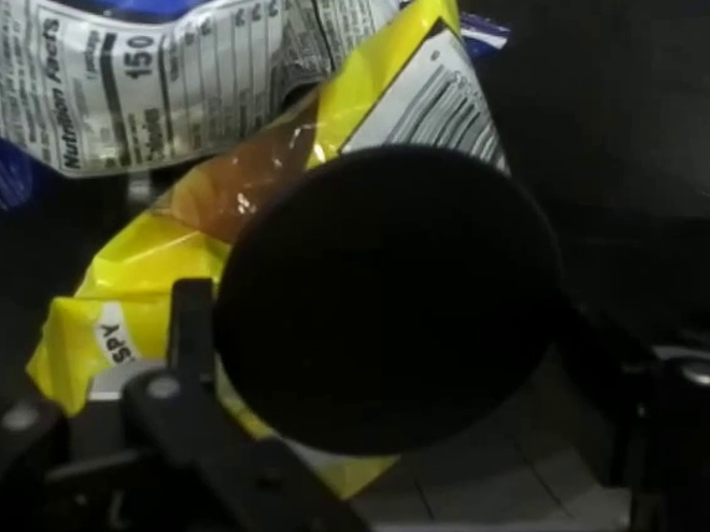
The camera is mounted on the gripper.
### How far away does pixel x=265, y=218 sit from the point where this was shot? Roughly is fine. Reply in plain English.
Approximately 6 in.

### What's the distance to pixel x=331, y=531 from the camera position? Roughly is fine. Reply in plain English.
Maybe 3 in.

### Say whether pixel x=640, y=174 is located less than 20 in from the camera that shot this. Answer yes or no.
Yes

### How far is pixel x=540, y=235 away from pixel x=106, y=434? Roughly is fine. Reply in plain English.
Estimated: 3 in.

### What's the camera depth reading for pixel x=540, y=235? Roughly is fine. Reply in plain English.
Looks like 6 in.

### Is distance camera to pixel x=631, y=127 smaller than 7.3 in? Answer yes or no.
No

